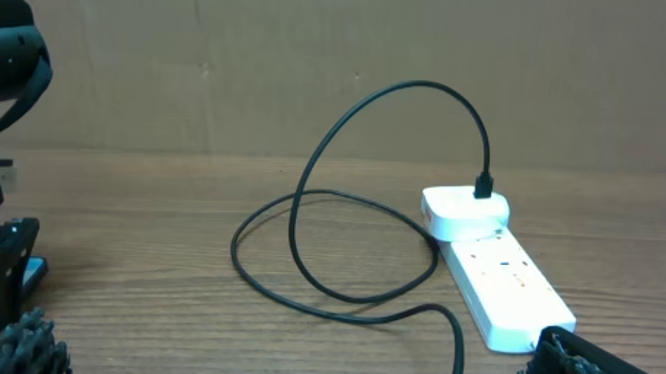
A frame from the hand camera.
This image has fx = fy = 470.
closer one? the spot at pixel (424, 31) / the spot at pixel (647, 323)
The spot at pixel (647, 323) is nearer.

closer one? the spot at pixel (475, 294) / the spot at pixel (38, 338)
The spot at pixel (38, 338) is nearer.

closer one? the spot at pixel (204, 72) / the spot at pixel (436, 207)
The spot at pixel (436, 207) is nearer.

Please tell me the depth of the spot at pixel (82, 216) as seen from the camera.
48.1 centimeters.

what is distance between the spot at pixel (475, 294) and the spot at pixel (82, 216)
The distance is about 39.1 centimeters.

